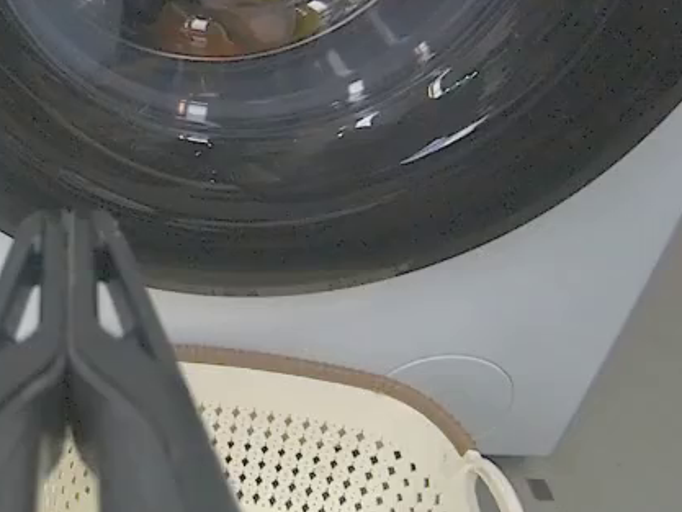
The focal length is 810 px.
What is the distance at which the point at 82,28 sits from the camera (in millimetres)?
457

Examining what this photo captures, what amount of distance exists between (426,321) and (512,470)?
0.22 meters

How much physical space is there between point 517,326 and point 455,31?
0.24m

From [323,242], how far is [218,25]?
0.483 feet

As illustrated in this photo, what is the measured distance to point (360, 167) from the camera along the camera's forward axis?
0.49 meters

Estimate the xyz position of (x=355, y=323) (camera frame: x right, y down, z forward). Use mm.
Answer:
(8, 49, 618)

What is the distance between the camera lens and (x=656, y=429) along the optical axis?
85.8 cm

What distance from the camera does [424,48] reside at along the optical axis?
49.9 cm

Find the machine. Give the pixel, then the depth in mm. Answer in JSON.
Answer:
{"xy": [84, 131], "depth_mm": 454}

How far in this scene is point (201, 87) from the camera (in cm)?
50.0

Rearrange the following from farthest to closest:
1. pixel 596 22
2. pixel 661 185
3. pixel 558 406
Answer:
pixel 558 406 → pixel 661 185 → pixel 596 22

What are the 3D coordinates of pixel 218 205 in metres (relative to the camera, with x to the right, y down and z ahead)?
(-0.071, -0.029, 0.484)

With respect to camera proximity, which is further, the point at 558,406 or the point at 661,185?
the point at 558,406

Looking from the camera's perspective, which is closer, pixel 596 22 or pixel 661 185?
pixel 596 22

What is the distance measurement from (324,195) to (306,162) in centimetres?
2.2

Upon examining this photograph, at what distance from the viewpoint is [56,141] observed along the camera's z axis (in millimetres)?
447

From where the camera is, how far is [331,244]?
51.1 centimetres

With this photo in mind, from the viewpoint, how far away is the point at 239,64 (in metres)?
0.50
